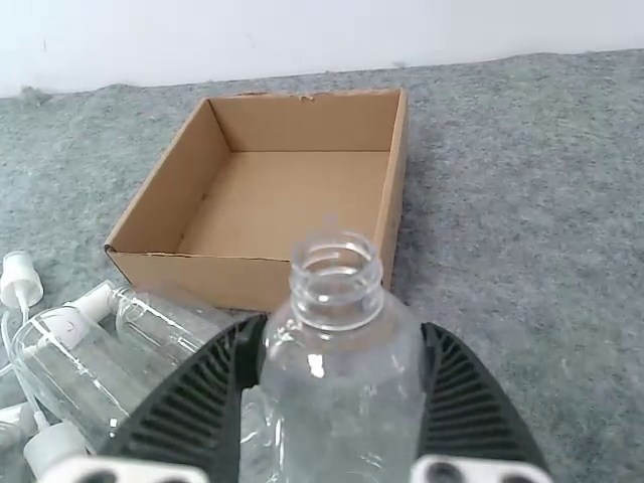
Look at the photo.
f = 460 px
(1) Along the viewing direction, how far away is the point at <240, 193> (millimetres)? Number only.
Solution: 386
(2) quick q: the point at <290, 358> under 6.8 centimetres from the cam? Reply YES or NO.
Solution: NO
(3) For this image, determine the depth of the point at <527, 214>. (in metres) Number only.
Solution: 0.322
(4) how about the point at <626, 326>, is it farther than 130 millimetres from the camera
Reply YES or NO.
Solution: YES
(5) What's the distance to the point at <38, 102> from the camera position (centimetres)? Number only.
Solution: 58.9
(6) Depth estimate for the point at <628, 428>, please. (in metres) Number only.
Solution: 0.224
